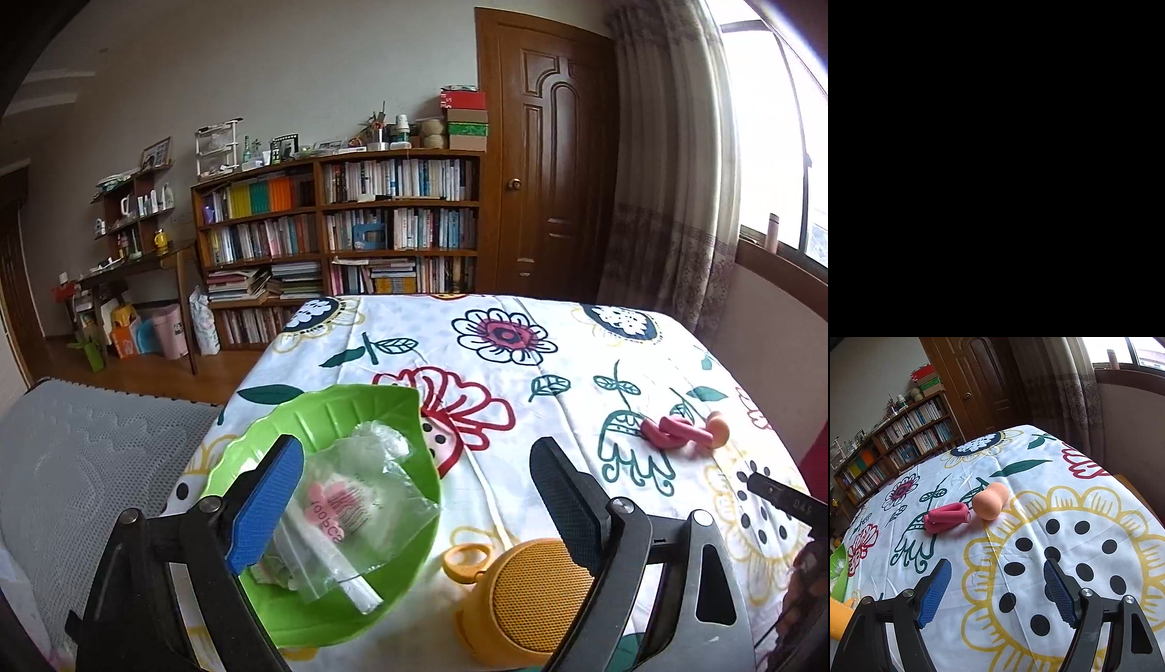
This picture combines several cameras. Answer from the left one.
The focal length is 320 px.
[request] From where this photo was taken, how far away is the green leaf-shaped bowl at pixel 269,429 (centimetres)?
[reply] About 25.1 cm.
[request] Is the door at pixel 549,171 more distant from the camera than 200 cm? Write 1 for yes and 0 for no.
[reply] 0
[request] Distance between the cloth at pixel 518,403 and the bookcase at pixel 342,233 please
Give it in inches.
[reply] I'd say 58.0 in.
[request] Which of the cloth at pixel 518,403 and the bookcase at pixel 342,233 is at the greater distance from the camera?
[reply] Farther: the bookcase
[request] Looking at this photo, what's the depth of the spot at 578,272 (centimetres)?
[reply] The depth is 174.6 cm.
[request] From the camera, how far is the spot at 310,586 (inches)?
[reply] That's 5.6 in.
